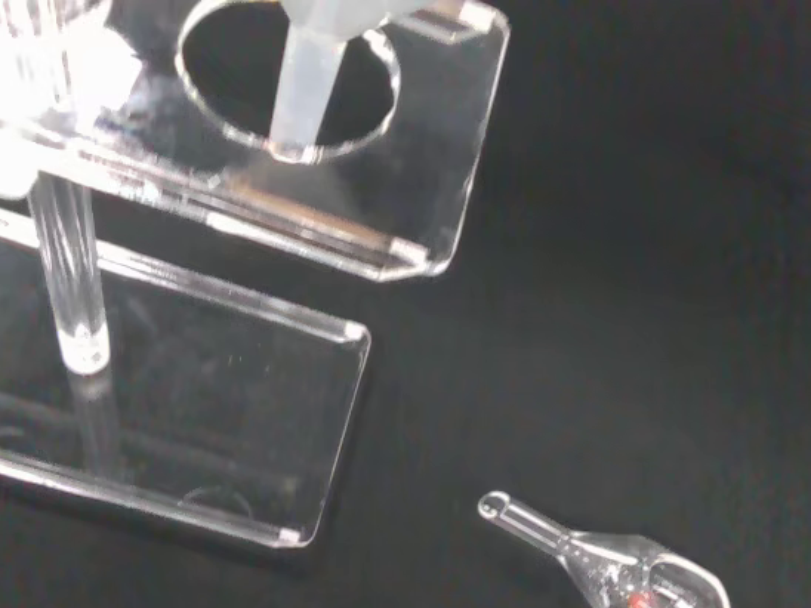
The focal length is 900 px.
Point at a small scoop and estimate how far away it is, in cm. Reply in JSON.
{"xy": [623, 579], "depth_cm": 35.3}
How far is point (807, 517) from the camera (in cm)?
40.4
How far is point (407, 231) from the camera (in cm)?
18.0
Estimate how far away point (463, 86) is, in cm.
20.0
